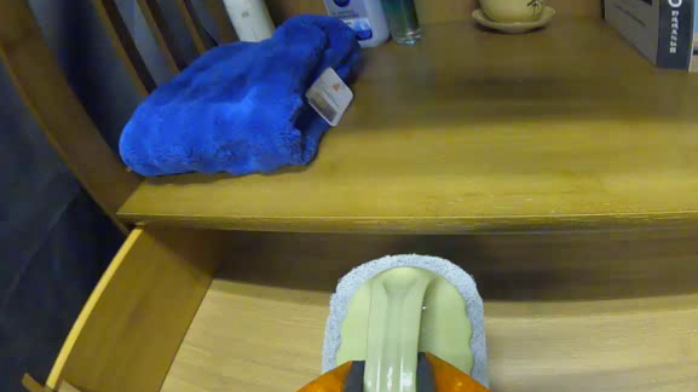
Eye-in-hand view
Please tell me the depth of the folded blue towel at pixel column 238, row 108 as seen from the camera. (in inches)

approximately 9.8 inches

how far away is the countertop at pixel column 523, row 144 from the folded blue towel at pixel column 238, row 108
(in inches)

approximately 7.2 inches

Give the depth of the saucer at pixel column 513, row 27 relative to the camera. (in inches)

approximately 14.4 inches

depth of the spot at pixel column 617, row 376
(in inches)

approximately 7.9 inches

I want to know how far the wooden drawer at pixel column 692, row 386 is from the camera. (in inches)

approximately 6.5 inches

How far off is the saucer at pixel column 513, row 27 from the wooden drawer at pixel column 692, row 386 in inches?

approximately 16.6 inches

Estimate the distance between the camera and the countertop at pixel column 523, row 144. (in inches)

approximately 8.7 inches

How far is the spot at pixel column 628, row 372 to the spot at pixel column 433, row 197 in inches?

approximately 8.0 inches

